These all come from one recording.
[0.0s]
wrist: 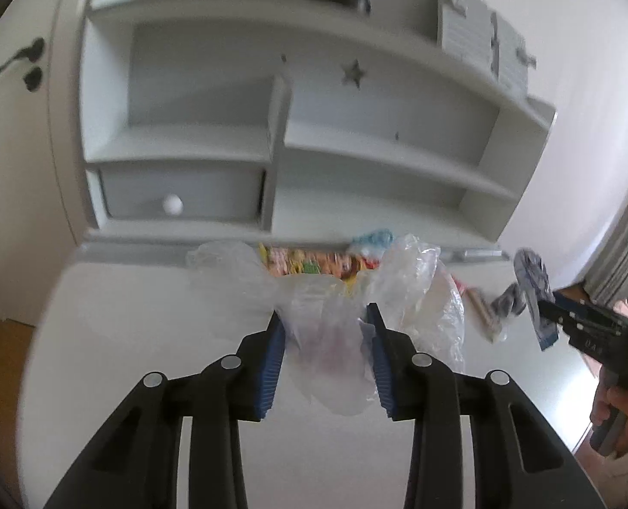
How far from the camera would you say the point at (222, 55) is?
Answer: 30.1 centimetres
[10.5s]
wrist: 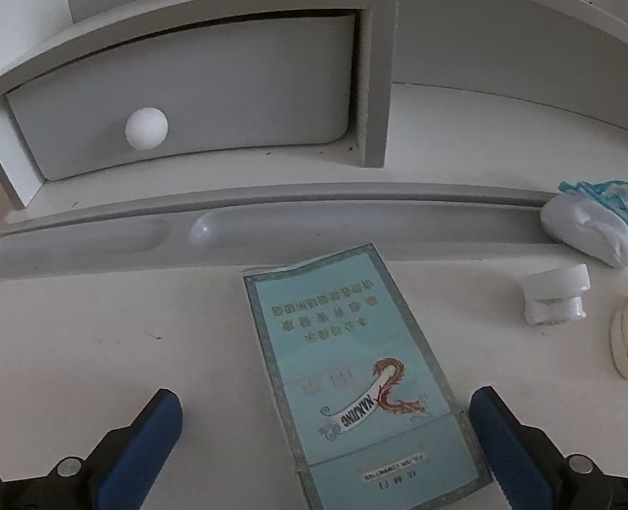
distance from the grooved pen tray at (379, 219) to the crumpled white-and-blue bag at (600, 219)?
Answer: 12.1 centimetres
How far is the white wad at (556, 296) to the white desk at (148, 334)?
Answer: 17.0 centimetres
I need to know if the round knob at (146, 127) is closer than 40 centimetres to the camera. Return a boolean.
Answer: true
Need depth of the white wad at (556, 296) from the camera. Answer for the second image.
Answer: 11.9 centimetres
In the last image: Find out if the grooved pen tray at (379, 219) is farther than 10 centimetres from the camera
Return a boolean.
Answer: true
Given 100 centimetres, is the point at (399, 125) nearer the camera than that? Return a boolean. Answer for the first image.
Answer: true
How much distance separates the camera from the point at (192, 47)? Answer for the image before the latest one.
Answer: 27.9 centimetres
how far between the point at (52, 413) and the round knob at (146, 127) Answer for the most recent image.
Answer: 17.0 centimetres
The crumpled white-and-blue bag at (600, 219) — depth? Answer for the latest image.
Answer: 14.2 centimetres
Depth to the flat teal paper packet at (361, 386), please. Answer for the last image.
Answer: 11.1 centimetres
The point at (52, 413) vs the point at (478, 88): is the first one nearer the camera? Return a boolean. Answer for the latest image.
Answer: true
